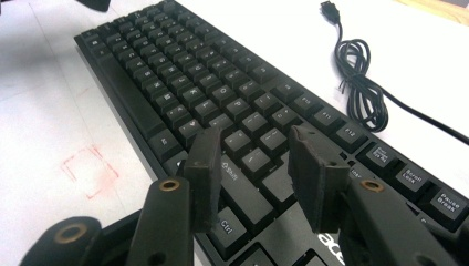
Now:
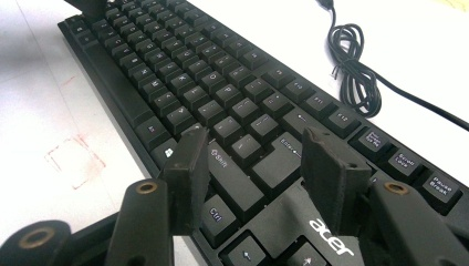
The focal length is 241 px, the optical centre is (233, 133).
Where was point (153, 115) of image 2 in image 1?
[165, 128]
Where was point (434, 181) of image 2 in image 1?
[441, 197]
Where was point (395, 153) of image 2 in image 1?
[402, 169]
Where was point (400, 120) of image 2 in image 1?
[407, 135]
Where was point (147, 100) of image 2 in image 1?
[160, 113]
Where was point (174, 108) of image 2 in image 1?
[185, 120]
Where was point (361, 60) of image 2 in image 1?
[367, 75]
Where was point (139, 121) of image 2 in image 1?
[152, 133]
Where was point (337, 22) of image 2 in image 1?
[344, 37]
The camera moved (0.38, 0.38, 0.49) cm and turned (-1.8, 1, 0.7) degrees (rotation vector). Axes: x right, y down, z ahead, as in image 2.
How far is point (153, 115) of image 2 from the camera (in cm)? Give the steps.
Same point in image 1: (165, 128)
Lens distortion: small
Without the rotation = (165, 128) rotated by (1.8, -1, -0.7) degrees = (160, 121)
Shift in x = 160 - 153 = 7 px, too small to triangulate
Estimated depth: about 16.8 cm
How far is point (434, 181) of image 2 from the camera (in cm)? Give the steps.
Same point in image 1: (441, 197)
Lens distortion: small
Without the rotation = (441, 197) rotated by (1.8, -1, -0.7) degrees = (433, 186)
Shift in y = 186 - 181 = 5 px, too small to triangulate
Estimated depth: about 12.4 cm
